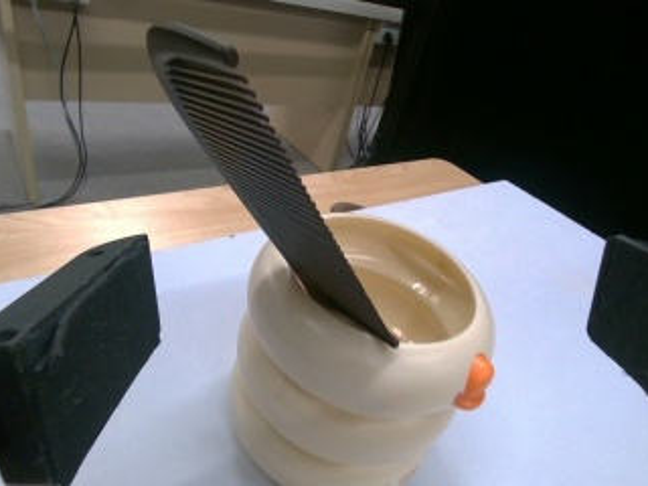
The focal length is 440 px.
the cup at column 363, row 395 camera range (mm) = 148
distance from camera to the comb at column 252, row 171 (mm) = 106
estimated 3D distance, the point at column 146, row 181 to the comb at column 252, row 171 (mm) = 1652
